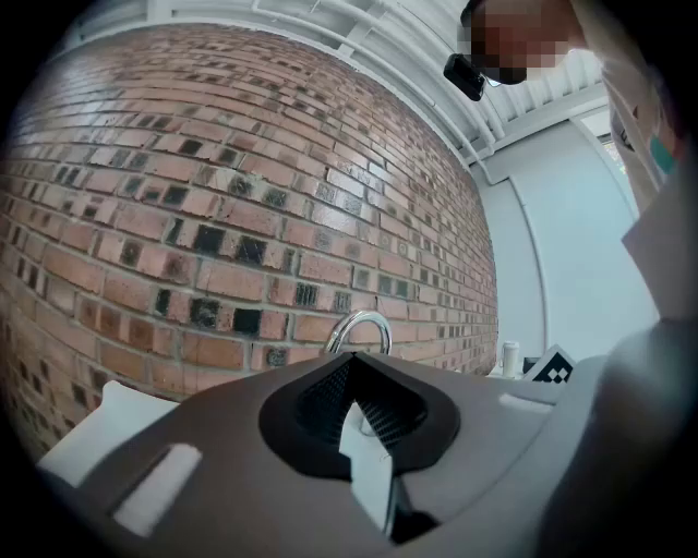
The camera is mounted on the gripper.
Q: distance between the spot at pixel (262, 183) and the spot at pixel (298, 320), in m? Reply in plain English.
Going straight from the spot at pixel (262, 183) to the spot at pixel (298, 320) covers 0.285 metres.
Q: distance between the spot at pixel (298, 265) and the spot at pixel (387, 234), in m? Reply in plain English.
Going straight from the spot at pixel (298, 265) to the spot at pixel (387, 234) covers 0.269 metres.
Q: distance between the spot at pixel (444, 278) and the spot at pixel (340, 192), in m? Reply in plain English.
Going straight from the spot at pixel (444, 278) to the spot at pixel (340, 192) covers 0.499 metres.
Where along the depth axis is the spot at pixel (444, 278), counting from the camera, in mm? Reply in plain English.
The distance between the lens and the spot at pixel (444, 278) is 596 millimetres.
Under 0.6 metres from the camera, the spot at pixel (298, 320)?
Yes.
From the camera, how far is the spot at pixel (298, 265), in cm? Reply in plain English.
The camera is separated from the spot at pixel (298, 265) by 30.9 centimetres.
